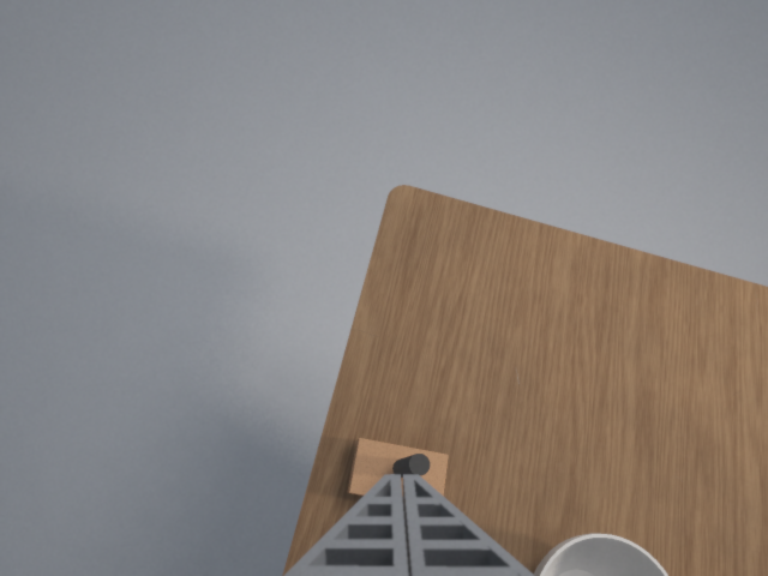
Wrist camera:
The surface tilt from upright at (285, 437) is 90°.
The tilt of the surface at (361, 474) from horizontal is 0°.
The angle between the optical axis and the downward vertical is 22°.
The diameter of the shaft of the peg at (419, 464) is 1.2 cm.
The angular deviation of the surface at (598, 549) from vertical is 35°.
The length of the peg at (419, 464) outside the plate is 6.7 cm.
